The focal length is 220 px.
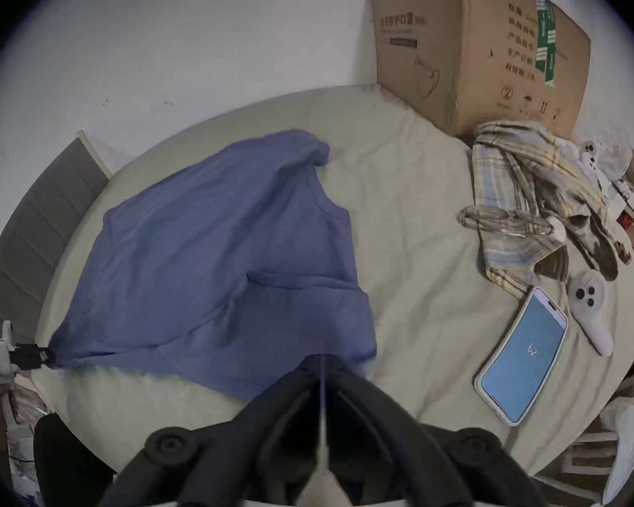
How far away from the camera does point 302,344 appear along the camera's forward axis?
18.4 centimetres

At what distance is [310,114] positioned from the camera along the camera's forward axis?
0.54m

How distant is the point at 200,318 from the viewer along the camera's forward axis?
0.22m

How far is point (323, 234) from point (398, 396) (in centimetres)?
19.5

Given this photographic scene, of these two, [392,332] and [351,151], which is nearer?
[392,332]

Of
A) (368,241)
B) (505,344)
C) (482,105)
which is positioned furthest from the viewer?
(482,105)

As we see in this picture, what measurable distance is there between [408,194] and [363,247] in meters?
0.12

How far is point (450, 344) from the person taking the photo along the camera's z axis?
0.556 ft

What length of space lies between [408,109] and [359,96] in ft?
0.66

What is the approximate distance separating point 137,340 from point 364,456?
0.950ft

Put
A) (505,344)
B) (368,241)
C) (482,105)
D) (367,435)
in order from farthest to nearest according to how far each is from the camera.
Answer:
(482,105) → (368,241) → (505,344) → (367,435)

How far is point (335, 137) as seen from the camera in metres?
0.42

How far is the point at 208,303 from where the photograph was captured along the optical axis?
229 millimetres

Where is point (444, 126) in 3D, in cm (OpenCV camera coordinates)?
(29.7, -30.8, 40.4)

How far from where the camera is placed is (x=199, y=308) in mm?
226

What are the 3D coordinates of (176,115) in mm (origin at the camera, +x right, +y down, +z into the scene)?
(-658, -657, 748)

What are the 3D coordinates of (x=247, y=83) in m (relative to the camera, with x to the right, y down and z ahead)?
(-0.298, -0.724, 0.715)

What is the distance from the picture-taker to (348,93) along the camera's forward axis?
0.65 metres

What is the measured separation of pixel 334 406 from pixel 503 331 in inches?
8.26

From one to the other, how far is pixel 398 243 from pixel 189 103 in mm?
1063

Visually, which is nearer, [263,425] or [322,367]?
[263,425]

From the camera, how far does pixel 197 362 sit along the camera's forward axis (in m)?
0.19

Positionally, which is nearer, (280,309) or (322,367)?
(322,367)
